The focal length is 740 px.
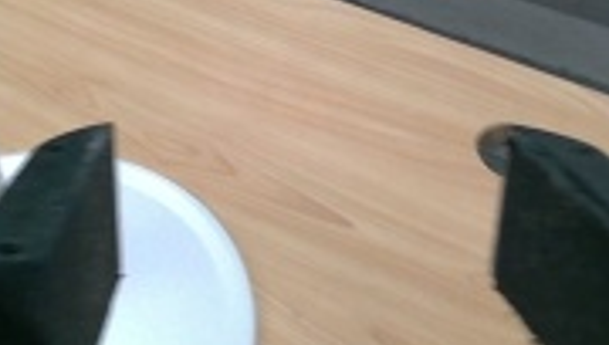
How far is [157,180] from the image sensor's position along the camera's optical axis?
0.387m

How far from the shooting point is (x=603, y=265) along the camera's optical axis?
8.1 centimetres

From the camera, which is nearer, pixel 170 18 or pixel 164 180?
pixel 164 180

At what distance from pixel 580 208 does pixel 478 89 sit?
1.360ft

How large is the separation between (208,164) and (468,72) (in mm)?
192

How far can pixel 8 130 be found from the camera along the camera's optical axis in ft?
1.367

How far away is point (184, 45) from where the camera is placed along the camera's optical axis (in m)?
0.487

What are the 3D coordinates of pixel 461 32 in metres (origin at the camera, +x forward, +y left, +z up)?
(1.607, -0.336, 0.305)

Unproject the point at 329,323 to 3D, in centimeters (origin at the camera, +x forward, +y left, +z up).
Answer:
(35.4, -1.1, -7.1)

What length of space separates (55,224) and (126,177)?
32.1 cm

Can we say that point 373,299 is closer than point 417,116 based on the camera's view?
Yes

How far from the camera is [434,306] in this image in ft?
1.202

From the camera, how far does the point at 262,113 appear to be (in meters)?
0.448

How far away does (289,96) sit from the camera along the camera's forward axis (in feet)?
1.516

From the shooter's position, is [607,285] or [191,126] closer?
[607,285]

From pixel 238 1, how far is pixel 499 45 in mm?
1164

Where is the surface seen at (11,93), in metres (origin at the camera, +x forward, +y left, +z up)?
(0.438, 0.180, 0.049)

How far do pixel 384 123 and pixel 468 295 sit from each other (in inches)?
4.97

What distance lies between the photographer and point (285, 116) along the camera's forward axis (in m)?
0.449

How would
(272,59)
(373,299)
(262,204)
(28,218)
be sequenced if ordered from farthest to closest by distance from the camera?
1. (272,59)
2. (262,204)
3. (373,299)
4. (28,218)

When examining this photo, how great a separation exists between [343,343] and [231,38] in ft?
0.773

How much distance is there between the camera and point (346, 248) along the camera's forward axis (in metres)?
0.385

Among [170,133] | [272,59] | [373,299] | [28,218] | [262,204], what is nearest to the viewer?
[28,218]
